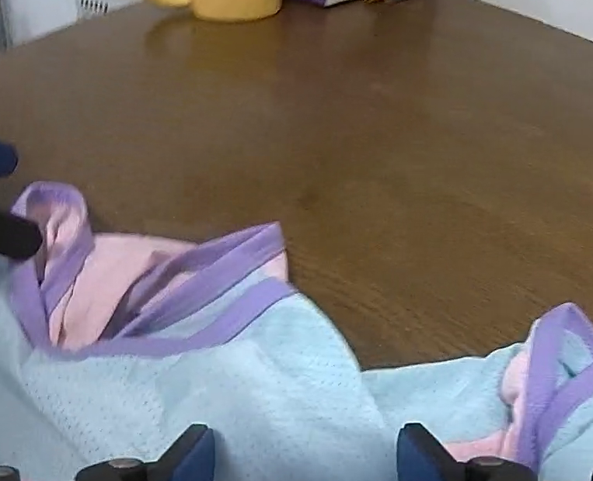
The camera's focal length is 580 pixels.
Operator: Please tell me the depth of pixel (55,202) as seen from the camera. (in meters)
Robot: 0.267 meters
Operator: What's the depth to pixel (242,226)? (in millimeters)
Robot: 293 millimeters
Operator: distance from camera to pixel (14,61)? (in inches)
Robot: 18.8 inches
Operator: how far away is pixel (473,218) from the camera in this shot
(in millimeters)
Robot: 310 millimeters
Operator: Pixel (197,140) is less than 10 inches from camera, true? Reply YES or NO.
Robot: NO
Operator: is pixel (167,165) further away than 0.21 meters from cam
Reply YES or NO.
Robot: YES
